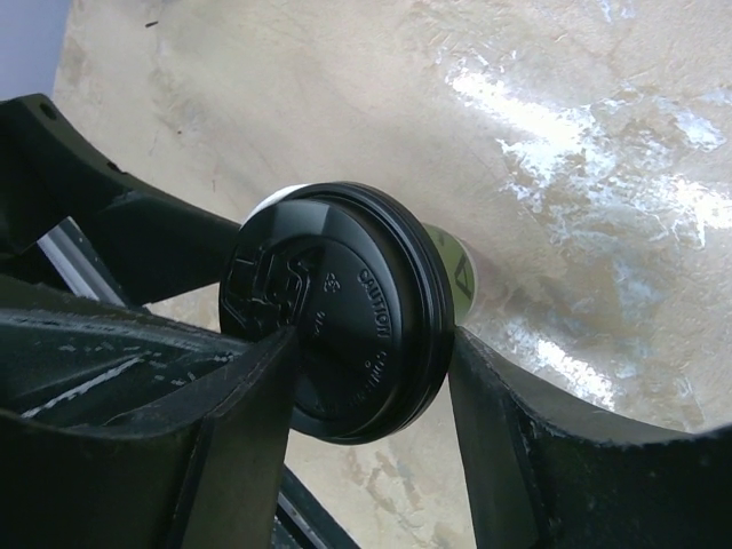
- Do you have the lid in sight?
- yes
